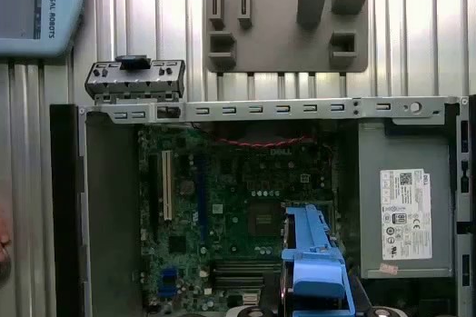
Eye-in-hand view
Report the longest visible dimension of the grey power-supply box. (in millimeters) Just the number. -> 122
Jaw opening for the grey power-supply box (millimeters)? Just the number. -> 80
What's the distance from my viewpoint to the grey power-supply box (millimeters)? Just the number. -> 306
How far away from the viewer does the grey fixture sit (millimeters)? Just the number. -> 453
